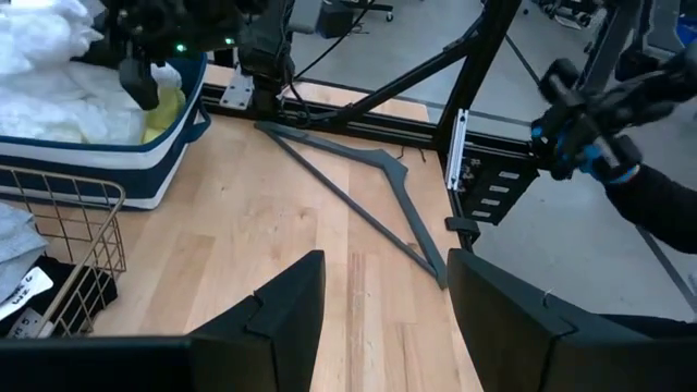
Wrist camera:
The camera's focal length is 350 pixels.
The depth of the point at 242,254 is 18.8 inches.
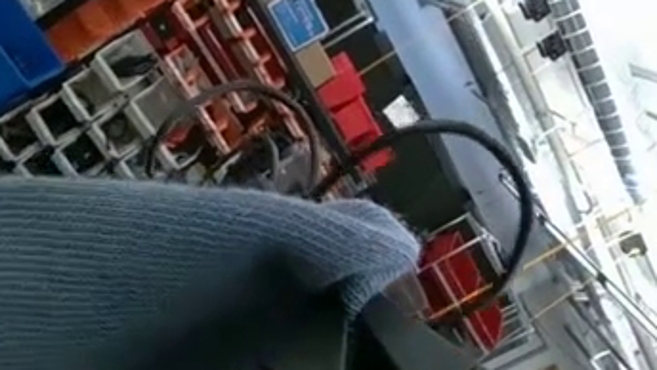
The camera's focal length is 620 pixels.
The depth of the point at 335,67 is 84.5 inches.
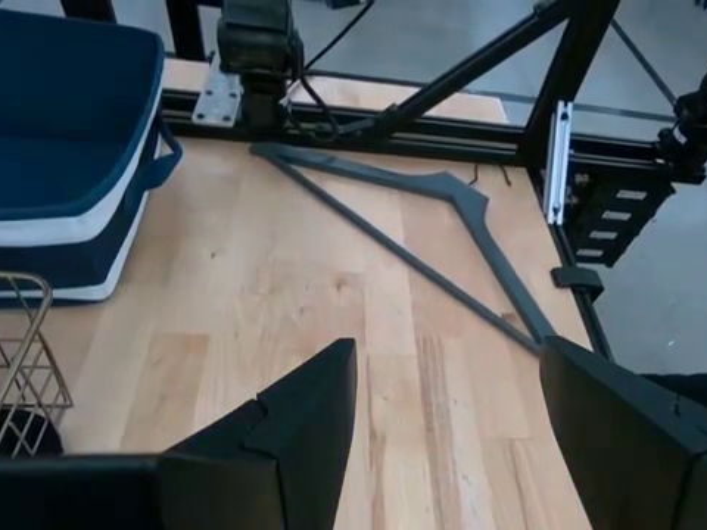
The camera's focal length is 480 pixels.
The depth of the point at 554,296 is 19.7 inches.
